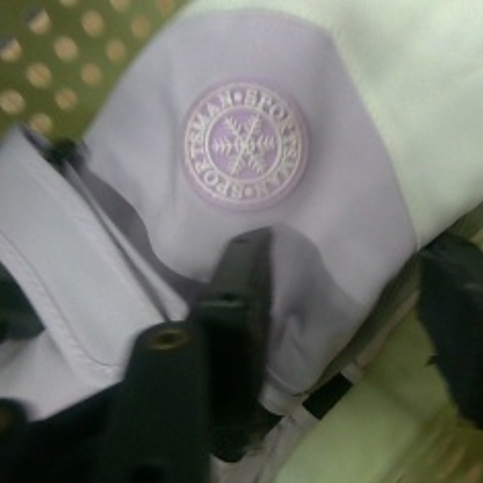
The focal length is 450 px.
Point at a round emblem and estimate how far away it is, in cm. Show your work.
Pixel: (245, 149)
Opposite edges: (245, 83), (245, 208)
Span in the image = 208 - 83 = 125 px
True span: about 2.6 cm
Depth = focal length * true span / span in the image = 450 * 2.6 / 125 = 9.4 cm
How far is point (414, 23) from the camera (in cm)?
10.9
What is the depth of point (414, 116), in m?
0.108
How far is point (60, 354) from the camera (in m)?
0.090
